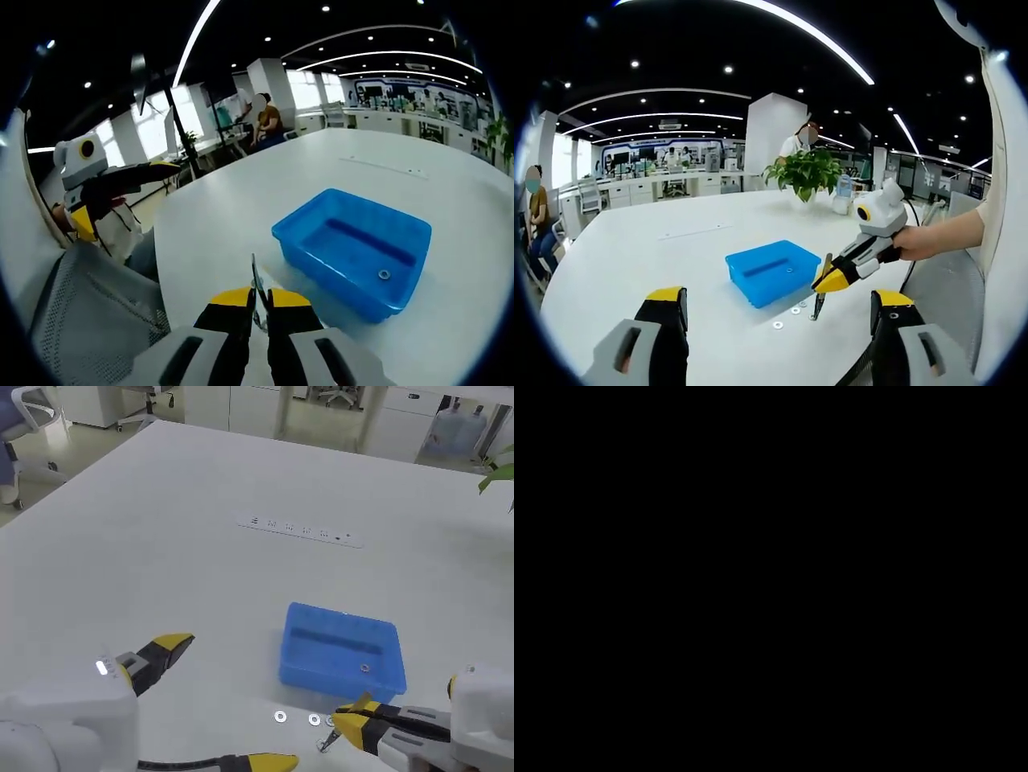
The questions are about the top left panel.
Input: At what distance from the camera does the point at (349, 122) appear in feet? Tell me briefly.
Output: Around 7.6 ft.
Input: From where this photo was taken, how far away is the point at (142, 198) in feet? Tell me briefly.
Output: Around 11.6 ft.
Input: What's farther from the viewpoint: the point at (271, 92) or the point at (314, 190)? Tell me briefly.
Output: Probably the point at (271, 92).
